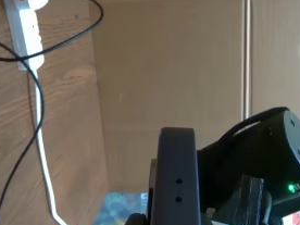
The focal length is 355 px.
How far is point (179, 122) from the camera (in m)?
1.038
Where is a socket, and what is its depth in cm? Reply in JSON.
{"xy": [19, 14], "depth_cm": 56.9}
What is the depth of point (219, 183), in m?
0.245
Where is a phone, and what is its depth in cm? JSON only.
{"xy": [174, 195], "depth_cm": 8.5}
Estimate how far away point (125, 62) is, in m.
1.006
